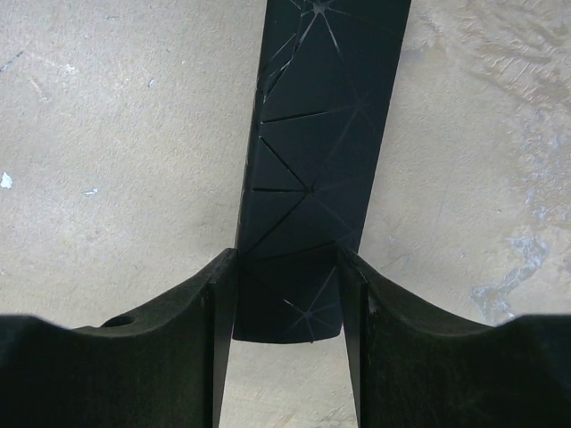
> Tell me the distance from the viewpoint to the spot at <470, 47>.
170 mm.
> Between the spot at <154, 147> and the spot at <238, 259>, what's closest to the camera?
The spot at <238, 259>.
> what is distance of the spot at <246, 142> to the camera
169 mm.
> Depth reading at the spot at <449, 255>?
202 mm.
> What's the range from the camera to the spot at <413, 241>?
196 mm.
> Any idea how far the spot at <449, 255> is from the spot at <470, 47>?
110 mm.
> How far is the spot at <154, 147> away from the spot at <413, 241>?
144 mm.
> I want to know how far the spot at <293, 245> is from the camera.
148 mm.
